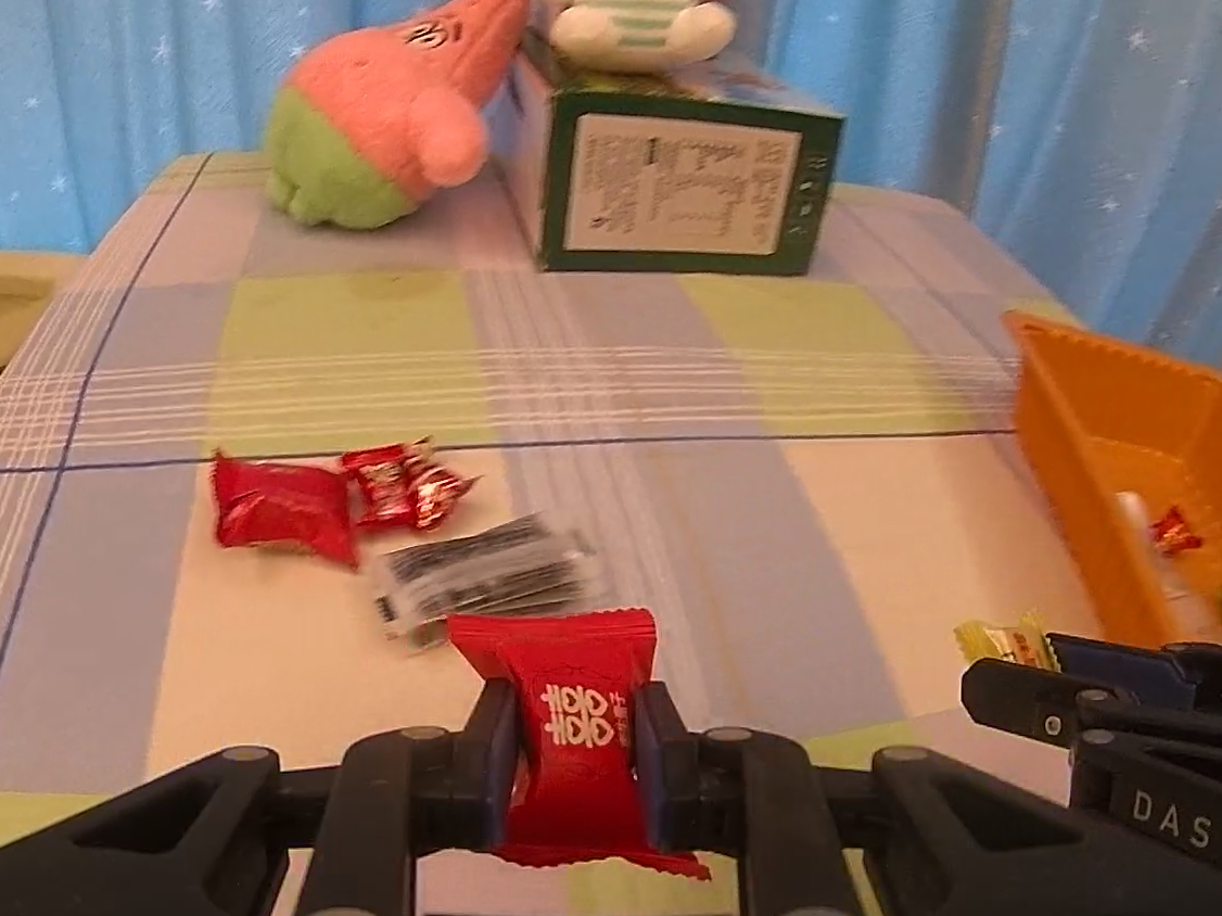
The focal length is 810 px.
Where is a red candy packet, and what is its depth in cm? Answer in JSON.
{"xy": [266, 503], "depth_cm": 30.8}
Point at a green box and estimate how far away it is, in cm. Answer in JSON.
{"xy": [700, 169], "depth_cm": 49.9}
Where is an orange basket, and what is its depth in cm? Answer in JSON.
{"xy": [1110, 419], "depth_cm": 46.8}
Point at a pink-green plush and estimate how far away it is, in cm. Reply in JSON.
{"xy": [374, 121], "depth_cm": 48.7}
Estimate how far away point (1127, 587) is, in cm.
31.4
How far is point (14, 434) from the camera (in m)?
0.355
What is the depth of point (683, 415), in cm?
43.1
